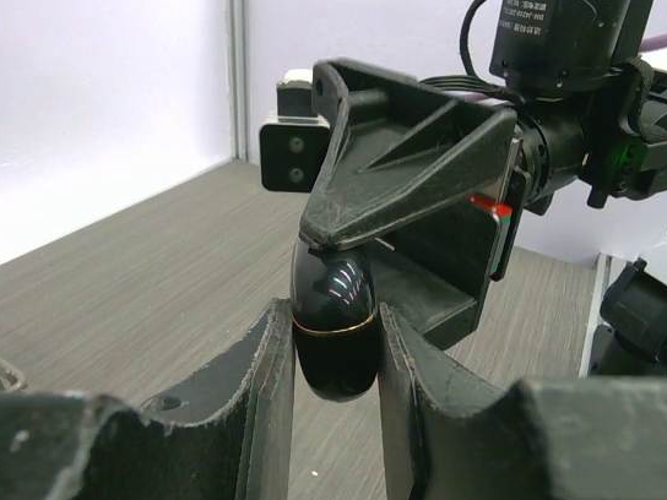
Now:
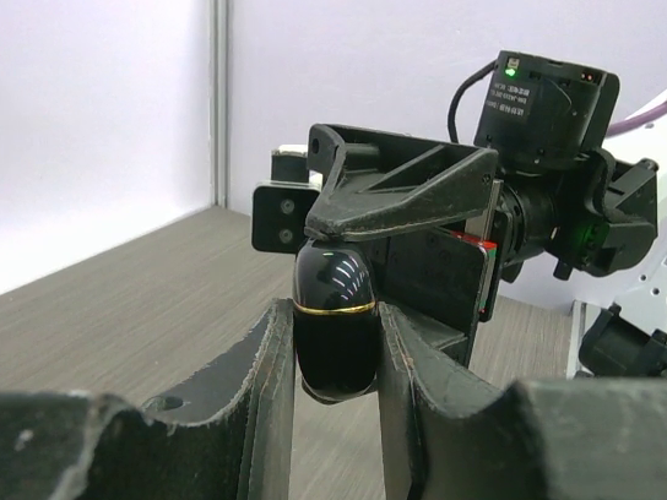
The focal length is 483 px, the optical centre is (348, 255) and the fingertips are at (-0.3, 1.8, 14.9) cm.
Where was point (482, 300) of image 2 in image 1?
[494, 265]
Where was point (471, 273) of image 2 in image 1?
[482, 241]
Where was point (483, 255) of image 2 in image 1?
[496, 223]
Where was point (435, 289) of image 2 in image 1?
[445, 249]
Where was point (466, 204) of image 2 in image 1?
[477, 178]
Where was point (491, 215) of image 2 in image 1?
[508, 174]
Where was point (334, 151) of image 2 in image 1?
[337, 104]
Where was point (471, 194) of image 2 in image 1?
[483, 167]
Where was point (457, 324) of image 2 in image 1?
[467, 288]
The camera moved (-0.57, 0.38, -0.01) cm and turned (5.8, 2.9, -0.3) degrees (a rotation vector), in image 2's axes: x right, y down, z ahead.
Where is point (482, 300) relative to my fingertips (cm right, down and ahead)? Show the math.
In image 1: (494, 265)
Lens distortion: small
Corrected for the turn = (494, 265) rotated by (-5.8, -2.9, 0.3) degrees = (468, 314)
Disparity in x = 468 - 482 = -14 px
Pixels from centre = 468 - 348 = 120 px
Depth = (focal length · move right - pixels from centre · move ahead) / disparity = (483 · (-0.57) - 120 · (-0.01)) / (-14) = (-275.31 - (-1.2)) / (-14) = -274.11 / (-14) = 19.6 cm
Right of the camera = (x - centre x) · depth / focal length = (482 - 348) · 19.6 / 483 = 5.4 cm
Down from the camera = (y - centre y) · depth / focal length = (300 - 255) · 19.6 / 483 = 1.8 cm
From the fingertips = (right, down, depth) - fingertips = (5.4, 1.8, 19.6) - (-0.3, 1.8, 14.9) = (5.7, 0.0, 4.7) cm
Would closing now pinch that exact spot? no
